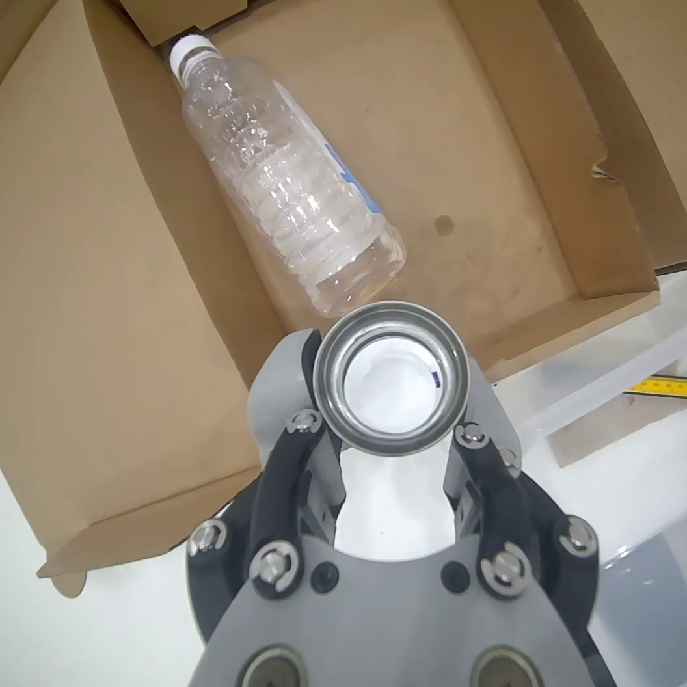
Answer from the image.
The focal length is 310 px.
Question: 1 inch of clearance, enough for the plastic bottle?
a) No
b) Yes
Answer: a) No

Question: how long is the plastic bottle actually, not in the image
a) 7.4 inches
b) 14.8 inches
Answer: a) 7.4 inches

Question: What's the depth to the metal-rimmed can?
a) 4.1 inches
b) 15.0 inches
c) 6.3 inches
d) 9.7 inches
Answer: a) 4.1 inches

Question: Which is nearer in depth, the plastic bottle or the yellow rule?
a) the plastic bottle
b) the yellow rule
Answer: a) the plastic bottle

Question: Can you estimate how far the plastic bottle at column 284, row 176 is from the yellow rule at column 686, row 386?
a) 5.6 inches
b) 11.8 inches
c) 1.3 inches
d) 2.7 inches
Answer: b) 11.8 inches

